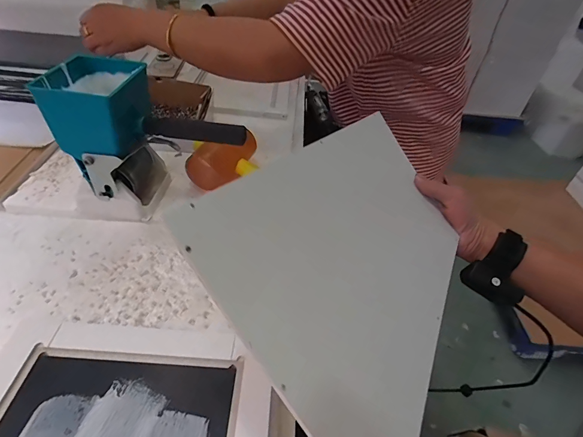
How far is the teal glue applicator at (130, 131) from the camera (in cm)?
46.0
